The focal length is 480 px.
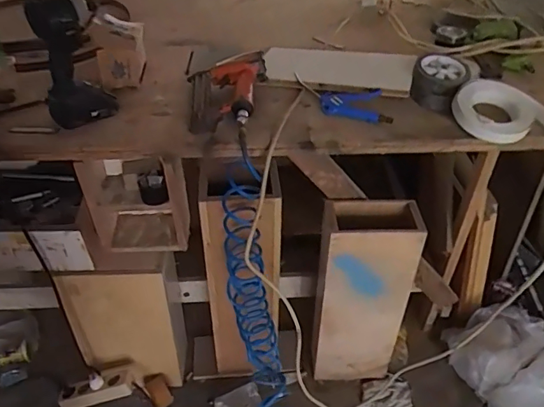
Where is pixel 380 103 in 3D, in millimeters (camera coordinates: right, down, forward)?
(223, -205, 980)

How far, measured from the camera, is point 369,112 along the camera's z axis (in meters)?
0.962

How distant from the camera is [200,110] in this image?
0.976 m

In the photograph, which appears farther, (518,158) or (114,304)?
(518,158)

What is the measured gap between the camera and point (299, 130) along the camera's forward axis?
3.156ft

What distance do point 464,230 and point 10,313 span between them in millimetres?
1396

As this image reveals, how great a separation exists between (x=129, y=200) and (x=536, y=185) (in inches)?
47.83

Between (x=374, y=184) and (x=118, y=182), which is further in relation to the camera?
(x=374, y=184)

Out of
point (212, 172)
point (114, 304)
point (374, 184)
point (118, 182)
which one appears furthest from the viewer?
point (374, 184)

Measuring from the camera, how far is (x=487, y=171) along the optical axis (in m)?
1.146

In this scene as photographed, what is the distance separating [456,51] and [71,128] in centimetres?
89.7

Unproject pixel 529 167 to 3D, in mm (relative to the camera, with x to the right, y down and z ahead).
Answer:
(789, -110, 1459)

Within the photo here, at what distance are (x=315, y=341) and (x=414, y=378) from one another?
35.5 cm

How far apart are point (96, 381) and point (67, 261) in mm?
403

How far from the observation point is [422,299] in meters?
1.552

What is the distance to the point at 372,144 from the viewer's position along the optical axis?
932 millimetres

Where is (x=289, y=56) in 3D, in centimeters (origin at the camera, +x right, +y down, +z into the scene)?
(4.4, -36.6, 118.7)

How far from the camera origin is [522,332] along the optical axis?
4.606ft

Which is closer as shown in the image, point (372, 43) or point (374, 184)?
point (372, 43)

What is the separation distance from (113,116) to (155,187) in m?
0.172

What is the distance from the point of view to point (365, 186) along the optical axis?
2.029 meters

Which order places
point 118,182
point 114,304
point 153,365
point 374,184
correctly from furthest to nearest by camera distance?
point 374,184, point 153,365, point 114,304, point 118,182

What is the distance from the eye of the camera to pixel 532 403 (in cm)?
125.8
